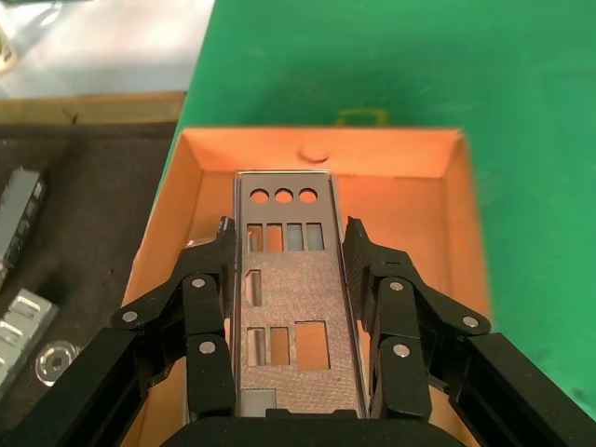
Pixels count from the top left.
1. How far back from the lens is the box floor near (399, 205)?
0.285 metres
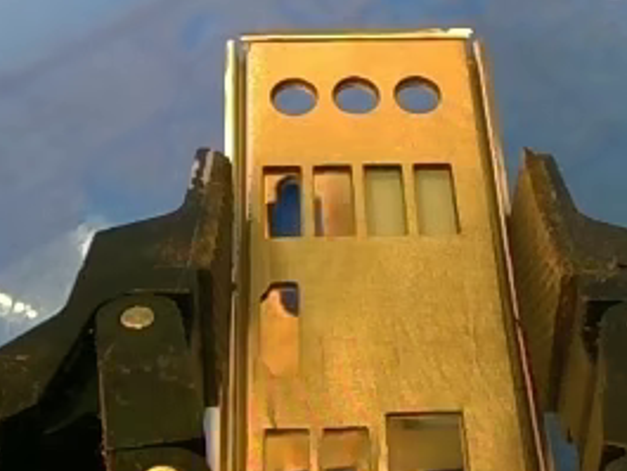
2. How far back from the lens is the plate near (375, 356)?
0.144 metres
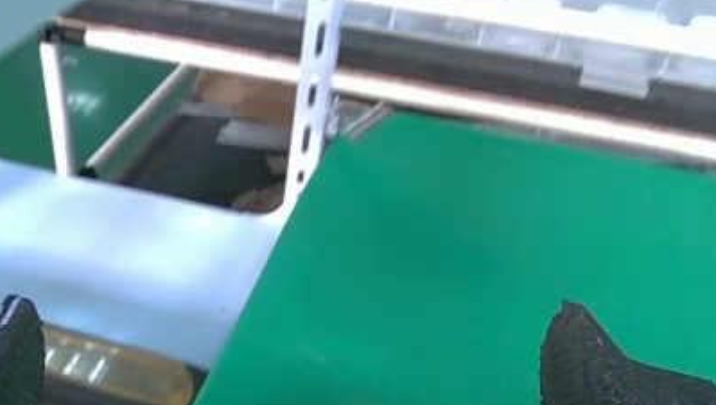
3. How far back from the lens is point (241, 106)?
1.768 metres
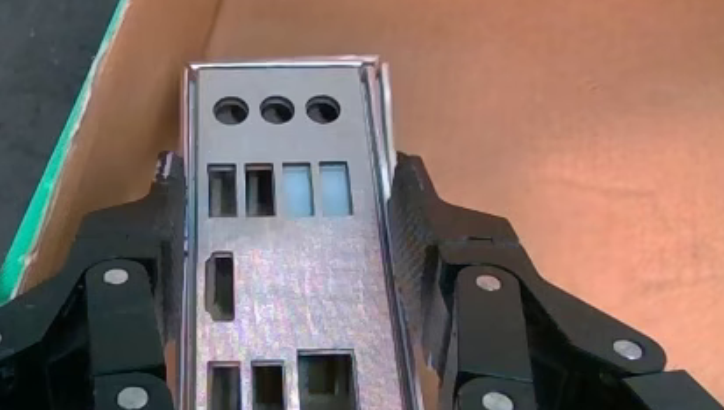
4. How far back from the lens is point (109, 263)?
0.120 metres
